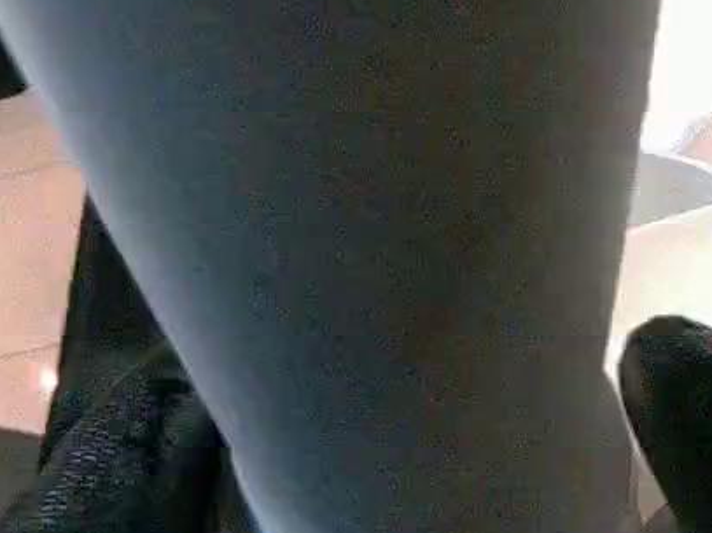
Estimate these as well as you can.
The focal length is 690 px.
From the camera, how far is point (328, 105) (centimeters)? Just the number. 4
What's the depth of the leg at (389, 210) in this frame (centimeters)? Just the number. 5
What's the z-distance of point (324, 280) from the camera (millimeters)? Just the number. 52
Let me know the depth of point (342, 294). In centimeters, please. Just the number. 5
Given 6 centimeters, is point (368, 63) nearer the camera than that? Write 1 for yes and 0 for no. 1
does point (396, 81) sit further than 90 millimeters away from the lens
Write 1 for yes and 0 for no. 0
